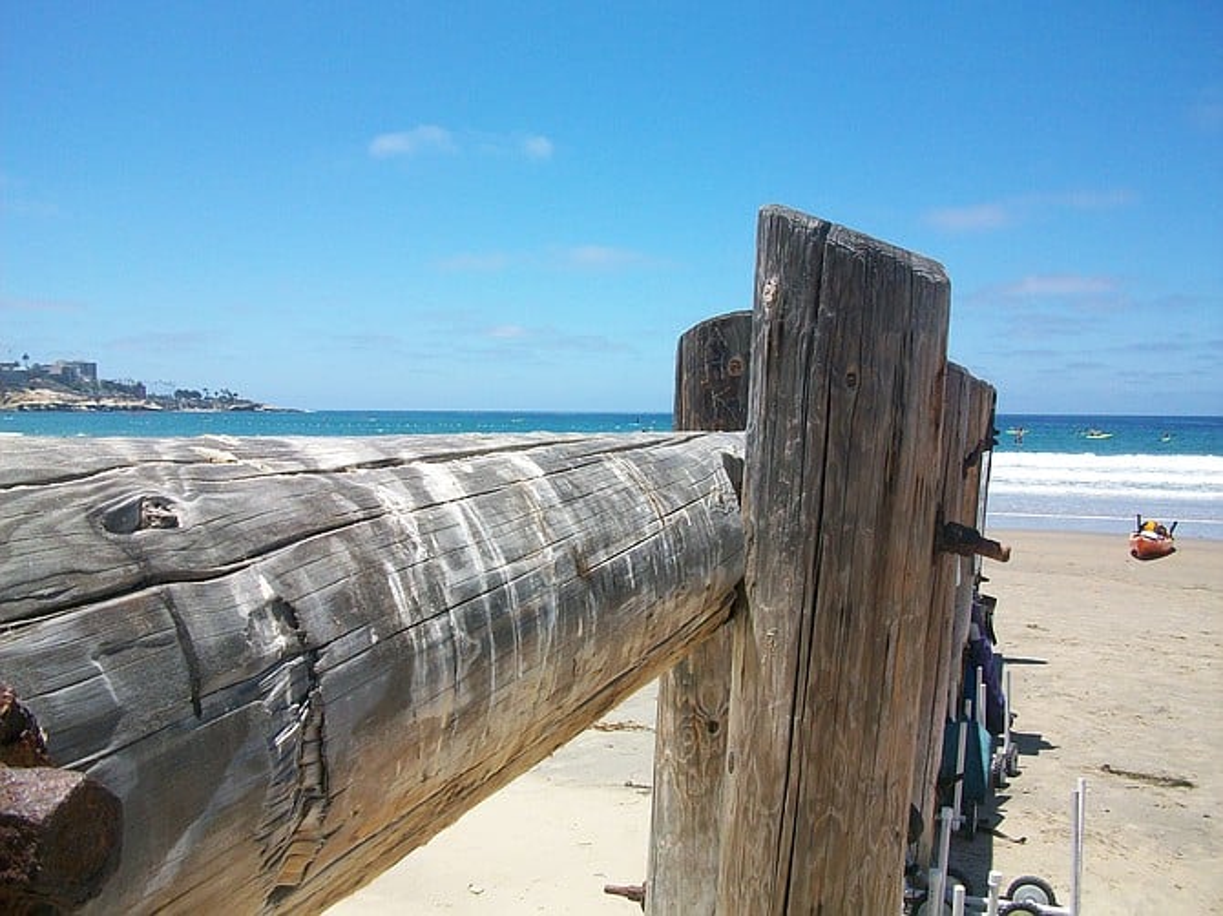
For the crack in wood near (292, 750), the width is 3.0cm.
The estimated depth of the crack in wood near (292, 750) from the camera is 86.6cm.
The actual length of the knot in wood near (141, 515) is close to 4.2cm.
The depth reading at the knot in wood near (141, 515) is 83.6cm.
